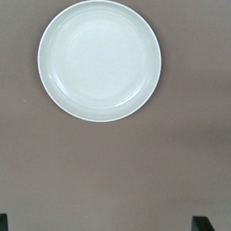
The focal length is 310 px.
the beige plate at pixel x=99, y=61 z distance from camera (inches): 20.6
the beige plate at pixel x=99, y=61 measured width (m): 0.199
